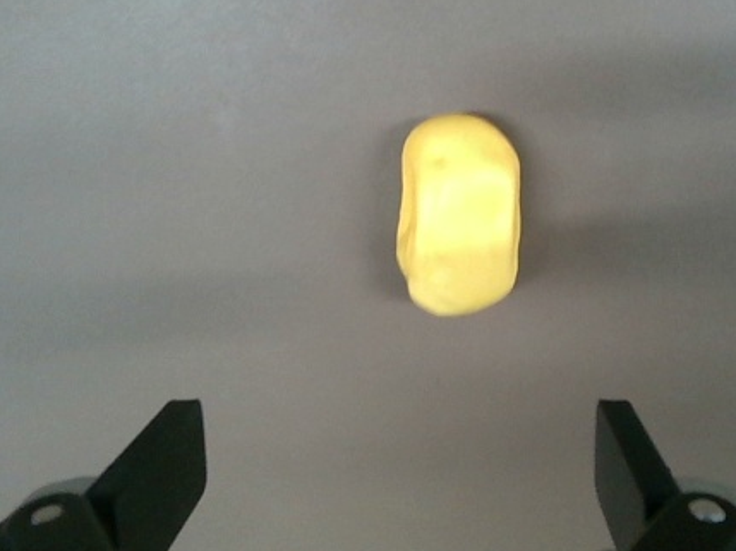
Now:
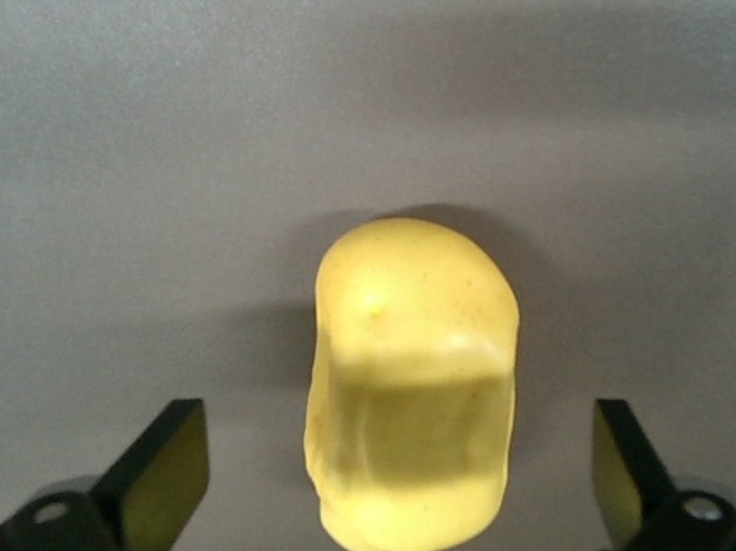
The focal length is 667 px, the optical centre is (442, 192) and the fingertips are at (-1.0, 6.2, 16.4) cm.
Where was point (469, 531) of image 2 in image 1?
[496, 295]
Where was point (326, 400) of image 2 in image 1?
[414, 220]
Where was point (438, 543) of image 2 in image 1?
[478, 303]
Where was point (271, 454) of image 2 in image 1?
[373, 275]
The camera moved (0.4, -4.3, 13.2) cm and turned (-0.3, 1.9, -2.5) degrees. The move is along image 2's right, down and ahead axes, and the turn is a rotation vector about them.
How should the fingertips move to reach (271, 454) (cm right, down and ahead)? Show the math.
Match in image 1: (373, 275)
Lens distortion: small
Corrected for the turn = (373, 275) rotated by (0.3, -1.9, 2.5) degrees = (347, 268)
Parallax in y = 268 - 454 = -186 px
Pixels from centre = 268 - 192 = 76 px
Depth = (focal length * move down - pixels from centre * move ahead) / parallax = (667 * (-4.3) - 76 * 13.2) / (-186) = (-2868.1 - 1003.2) / (-186) = -3871.3 / (-186) = 20.8 cm
Right of the camera = (x - centre x) * depth / focal length = (271 - 442) * 20.8 / 667 = -5.3 cm
Down from the camera = (y - centre y) * depth / focal length = (454 - 192) * 20.8 / 667 = 8.2 cm
From the fingertips = (right, down, depth) - fingertips = (-5.3, 8.2, 20.8) - (-1.0, 6.2, 16.4) = (-4.3, 2.0, 4.4) cm
Between the fingers? no
